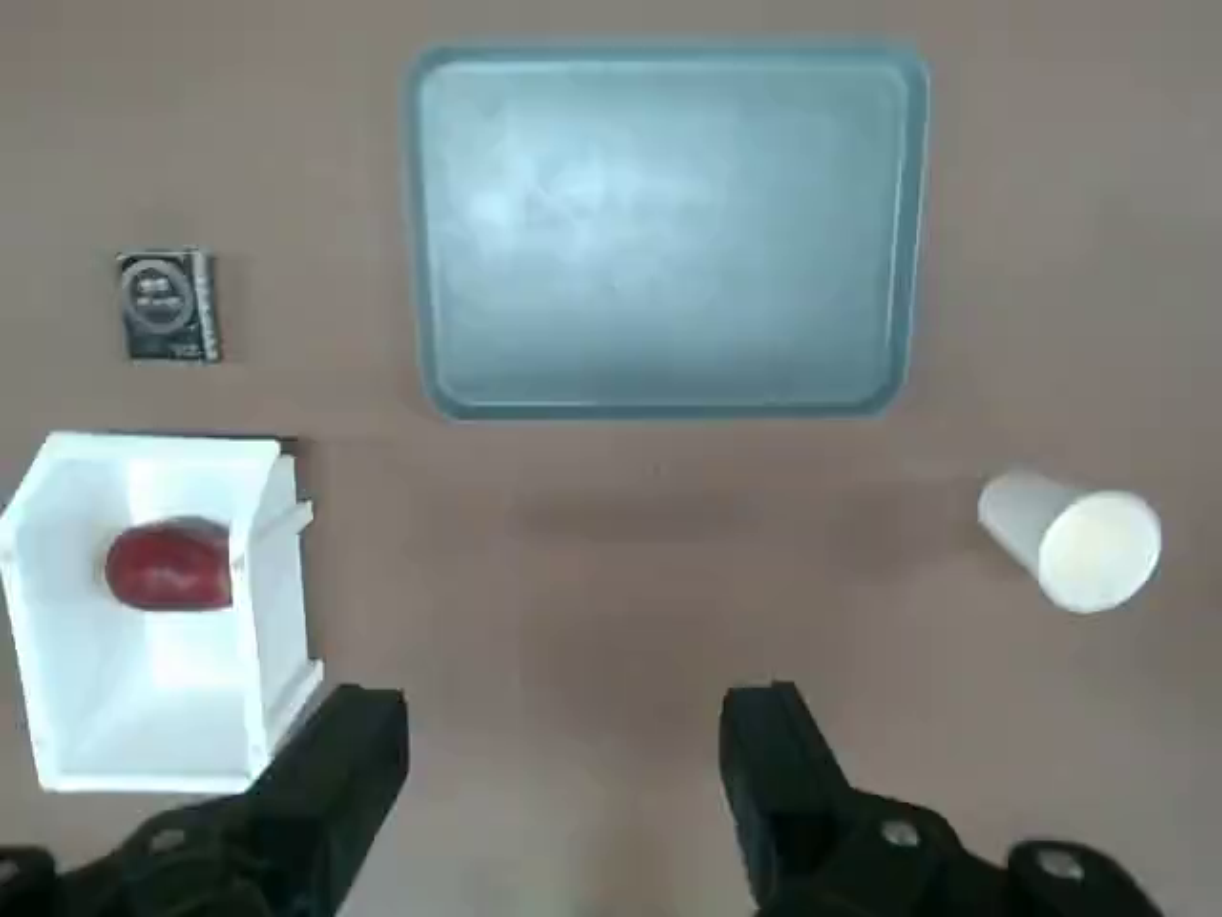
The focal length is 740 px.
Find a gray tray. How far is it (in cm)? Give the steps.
Position in the image: (663, 234)
Opposite edges: (415, 233), (917, 233)
Apparent span = 917 - 415 = 502 px
Physical span: about 35.3 cm
Distance = focal length * physical span / apparent span = 740 * 35.3 / 502 = 52.0 cm
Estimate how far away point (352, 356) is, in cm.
53.5
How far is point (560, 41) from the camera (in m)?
0.48
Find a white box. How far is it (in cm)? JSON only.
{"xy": [163, 702], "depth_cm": 57.5}
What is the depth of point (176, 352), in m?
0.51
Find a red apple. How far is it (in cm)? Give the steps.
Position in the image: (167, 564)
Opposite edges: (168, 520), (168, 610)
Apparent span = 610 - 520 = 90 px
Physical span: about 6.3 cm
Distance = focal length * physical span / apparent span = 740 * 6.3 / 90 = 51.8 cm
